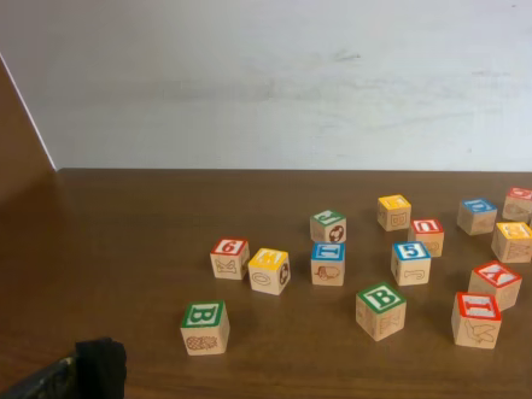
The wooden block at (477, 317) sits 24.0 cm from the gripper's fingertips.
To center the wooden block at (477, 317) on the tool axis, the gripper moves 12.2 cm right and 12.7 cm down.
